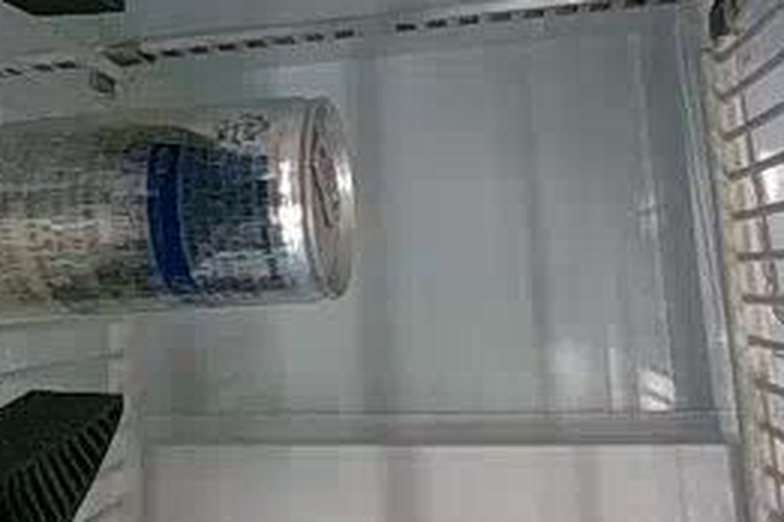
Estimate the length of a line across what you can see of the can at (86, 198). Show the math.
Actual size ≈ 5.1 cm
Opposite edges: (81, 114), (95, 312)
Size in pixels = sqrt((95 - 81)^2 + (312 - 114)^2) = 198 px
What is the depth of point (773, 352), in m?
0.249
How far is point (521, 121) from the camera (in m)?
0.312
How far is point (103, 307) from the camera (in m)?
0.167
